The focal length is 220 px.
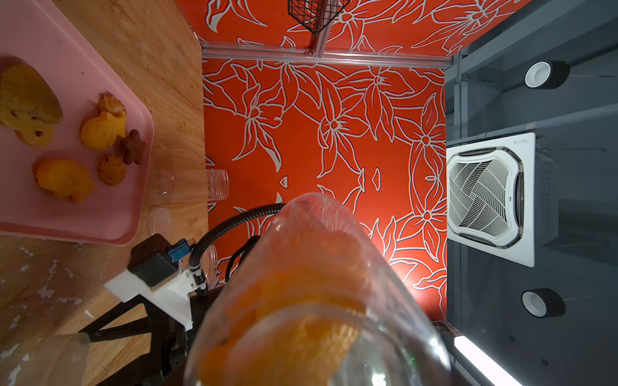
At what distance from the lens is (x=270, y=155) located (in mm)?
807

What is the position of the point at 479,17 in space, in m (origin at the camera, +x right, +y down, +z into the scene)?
(0.505, -0.482, 0.654)

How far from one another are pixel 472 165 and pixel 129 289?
2.409 metres

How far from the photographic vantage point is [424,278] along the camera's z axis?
893 millimetres

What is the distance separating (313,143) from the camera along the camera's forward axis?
2.704 ft

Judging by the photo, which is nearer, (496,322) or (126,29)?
(126,29)

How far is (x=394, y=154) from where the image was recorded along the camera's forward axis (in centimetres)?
86.2

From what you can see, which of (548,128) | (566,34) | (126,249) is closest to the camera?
(126,249)

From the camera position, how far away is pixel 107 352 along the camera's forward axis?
296 millimetres

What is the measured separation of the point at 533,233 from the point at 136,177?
7.335 feet

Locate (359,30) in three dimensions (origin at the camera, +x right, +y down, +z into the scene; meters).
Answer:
(0.150, -0.471, 0.697)

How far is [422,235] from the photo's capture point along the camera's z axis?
0.884 meters

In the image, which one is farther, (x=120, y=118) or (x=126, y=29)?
(x=126, y=29)

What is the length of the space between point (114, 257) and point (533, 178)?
2218mm

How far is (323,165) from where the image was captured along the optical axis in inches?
32.71

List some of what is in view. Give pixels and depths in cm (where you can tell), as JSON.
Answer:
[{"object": "clear jar", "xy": [301, 300]}, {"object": "pink tray", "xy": [67, 214], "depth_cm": 24.5}, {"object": "brown star", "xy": [133, 147], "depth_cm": 32.9}]

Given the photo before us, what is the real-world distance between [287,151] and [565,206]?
85.24 inches

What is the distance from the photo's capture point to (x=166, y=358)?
7.3 centimetres
